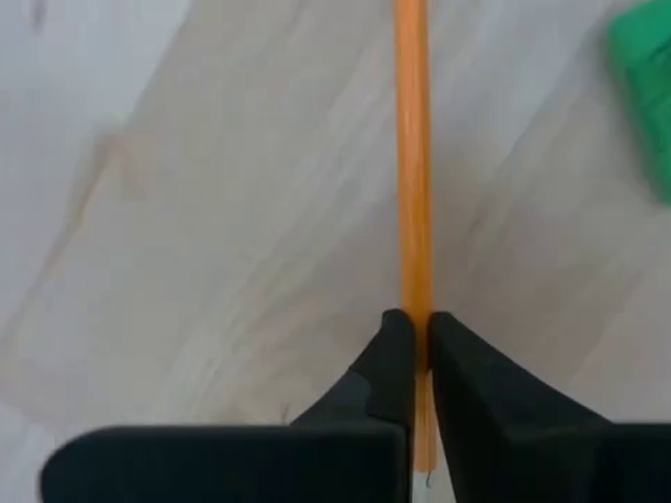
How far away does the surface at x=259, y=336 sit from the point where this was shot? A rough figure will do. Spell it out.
Twelve centimetres
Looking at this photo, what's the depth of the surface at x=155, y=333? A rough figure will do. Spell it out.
Thirteen centimetres
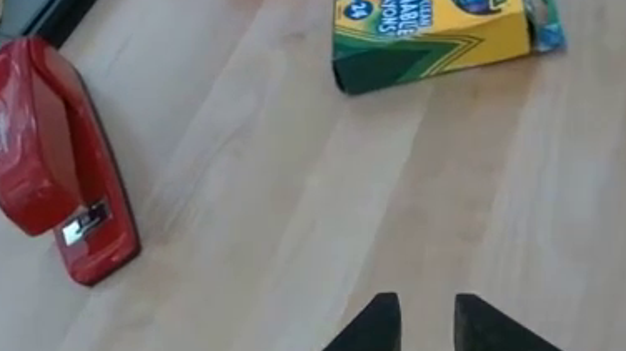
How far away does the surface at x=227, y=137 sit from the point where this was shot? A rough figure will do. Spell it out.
Thirty-two centimetres
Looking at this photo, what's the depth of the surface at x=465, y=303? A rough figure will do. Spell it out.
Ten centimetres
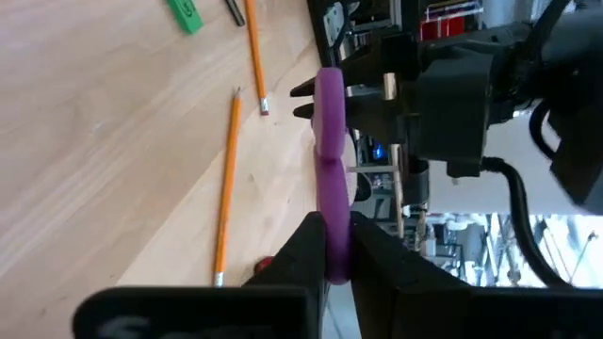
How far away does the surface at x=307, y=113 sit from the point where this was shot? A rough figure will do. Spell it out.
Twenty-six centimetres
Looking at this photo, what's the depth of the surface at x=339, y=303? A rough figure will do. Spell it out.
Three hundred thirty-seven centimetres
